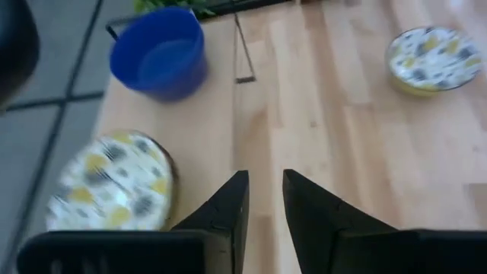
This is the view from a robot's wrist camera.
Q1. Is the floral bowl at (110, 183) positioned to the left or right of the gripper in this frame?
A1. Left

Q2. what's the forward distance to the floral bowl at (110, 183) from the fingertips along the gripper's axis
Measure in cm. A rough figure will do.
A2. 10 cm

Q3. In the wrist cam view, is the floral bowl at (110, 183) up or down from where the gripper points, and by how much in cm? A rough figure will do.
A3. Down 6 cm

